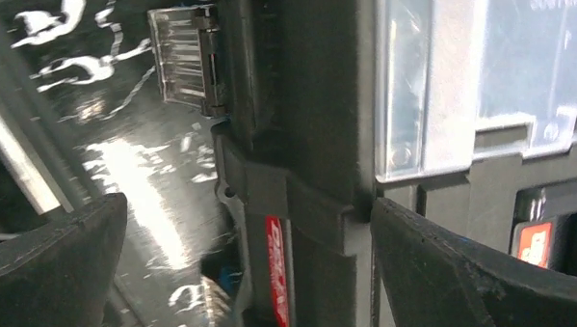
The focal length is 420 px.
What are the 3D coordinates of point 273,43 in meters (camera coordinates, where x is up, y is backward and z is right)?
(0.044, -0.154, -0.006)

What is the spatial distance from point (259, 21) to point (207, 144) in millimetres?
194

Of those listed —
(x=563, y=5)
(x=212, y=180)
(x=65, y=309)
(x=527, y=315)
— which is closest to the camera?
(x=527, y=315)

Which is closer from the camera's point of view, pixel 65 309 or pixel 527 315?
pixel 527 315

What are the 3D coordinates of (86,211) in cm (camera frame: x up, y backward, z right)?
(-1.4, -12.0, -6.1)

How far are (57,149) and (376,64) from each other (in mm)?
267

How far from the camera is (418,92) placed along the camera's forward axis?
137 millimetres

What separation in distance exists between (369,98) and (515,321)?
0.075 meters

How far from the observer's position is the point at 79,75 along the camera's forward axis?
0.952 ft

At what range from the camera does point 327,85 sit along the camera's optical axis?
0.450 ft

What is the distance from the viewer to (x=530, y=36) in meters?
0.146

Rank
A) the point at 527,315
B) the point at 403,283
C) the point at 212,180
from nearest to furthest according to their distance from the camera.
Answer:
the point at 527,315 → the point at 403,283 → the point at 212,180

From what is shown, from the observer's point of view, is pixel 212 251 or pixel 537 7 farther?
pixel 212 251

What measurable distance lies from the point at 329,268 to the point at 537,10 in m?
0.115

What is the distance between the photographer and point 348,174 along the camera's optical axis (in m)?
0.139

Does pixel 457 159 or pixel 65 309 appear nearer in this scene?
pixel 65 309

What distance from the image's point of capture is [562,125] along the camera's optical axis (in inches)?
6.44

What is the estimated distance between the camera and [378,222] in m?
0.148

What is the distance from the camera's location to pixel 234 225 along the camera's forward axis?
36.7 cm

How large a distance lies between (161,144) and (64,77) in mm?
86

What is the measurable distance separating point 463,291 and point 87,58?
0.288 m

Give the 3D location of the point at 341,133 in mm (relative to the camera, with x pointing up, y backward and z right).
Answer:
(10, -138, 17)

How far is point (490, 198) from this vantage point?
0.162 m
